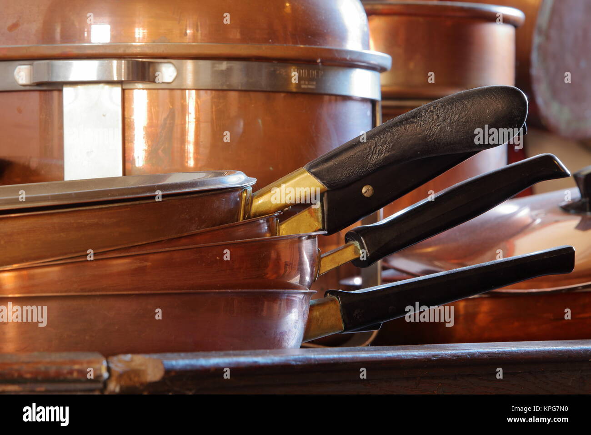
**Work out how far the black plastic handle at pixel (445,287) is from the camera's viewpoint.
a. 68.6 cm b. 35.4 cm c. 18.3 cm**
a

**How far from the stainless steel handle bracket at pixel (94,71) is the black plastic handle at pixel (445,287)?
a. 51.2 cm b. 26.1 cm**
b

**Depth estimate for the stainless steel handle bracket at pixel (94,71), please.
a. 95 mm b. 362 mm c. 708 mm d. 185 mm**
c

